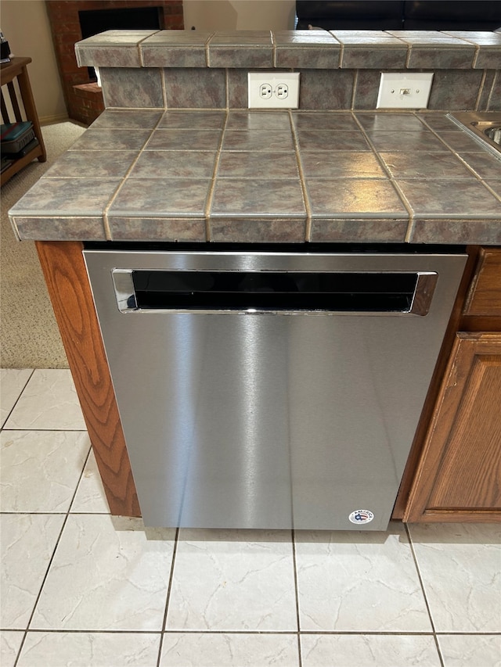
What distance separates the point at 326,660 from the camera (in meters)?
1.10

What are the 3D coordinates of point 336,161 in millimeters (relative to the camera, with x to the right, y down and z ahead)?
(166, -333, 967)

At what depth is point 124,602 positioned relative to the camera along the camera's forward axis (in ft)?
3.92

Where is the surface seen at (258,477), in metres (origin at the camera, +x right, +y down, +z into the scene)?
(0.02, 0.33, 1.14)

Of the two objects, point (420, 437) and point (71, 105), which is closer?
point (420, 437)

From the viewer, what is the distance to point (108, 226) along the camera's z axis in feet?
2.59

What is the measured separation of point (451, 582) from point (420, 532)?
0.45 ft

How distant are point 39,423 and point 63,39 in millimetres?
3870

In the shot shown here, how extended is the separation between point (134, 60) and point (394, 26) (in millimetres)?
3827

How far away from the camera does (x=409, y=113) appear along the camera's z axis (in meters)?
1.25

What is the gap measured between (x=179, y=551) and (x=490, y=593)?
778mm

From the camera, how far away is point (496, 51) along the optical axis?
1.17m

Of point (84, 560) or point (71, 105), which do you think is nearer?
point (84, 560)

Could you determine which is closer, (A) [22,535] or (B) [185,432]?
(B) [185,432]

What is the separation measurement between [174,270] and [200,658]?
2.85 feet

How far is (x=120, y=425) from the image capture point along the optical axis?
3.51 ft

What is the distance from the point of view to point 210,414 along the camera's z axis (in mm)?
1021

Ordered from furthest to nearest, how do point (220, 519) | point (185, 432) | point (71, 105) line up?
point (71, 105), point (220, 519), point (185, 432)

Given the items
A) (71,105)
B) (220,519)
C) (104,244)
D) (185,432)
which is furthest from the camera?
(71,105)

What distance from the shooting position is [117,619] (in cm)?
117

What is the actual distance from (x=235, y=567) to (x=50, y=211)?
97cm

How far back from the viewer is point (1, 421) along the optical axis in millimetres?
1672

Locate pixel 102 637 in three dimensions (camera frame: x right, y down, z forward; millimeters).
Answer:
(-335, 692, 1136)
